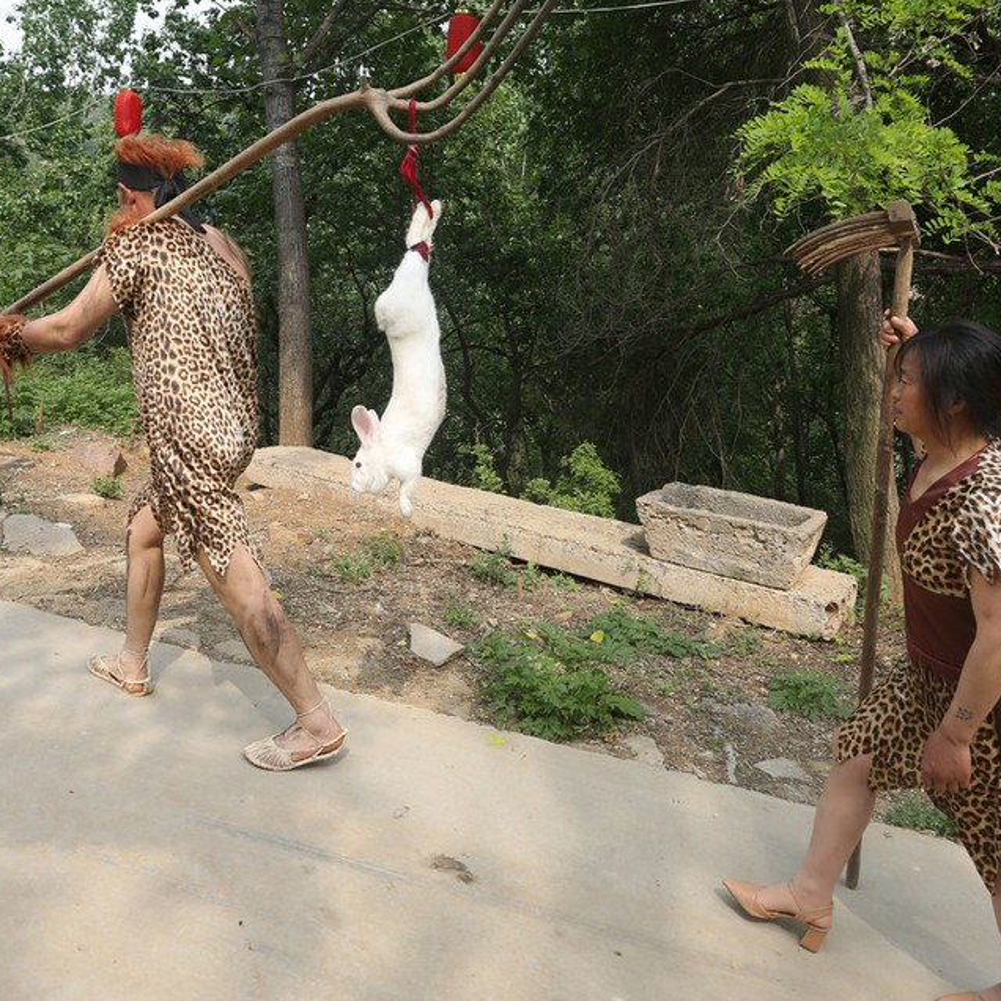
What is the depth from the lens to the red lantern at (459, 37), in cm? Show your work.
Edges: (462, 9), (462, 73)
Actual size parallel to the image plane ≈ 25.4 cm
Size in pixels = 73 − 9 = 64 px
Focal length ≈ 980 px
Depth = focal length × actual size / size in pixels = 980 × 25.4 / 64 = 388.9 cm
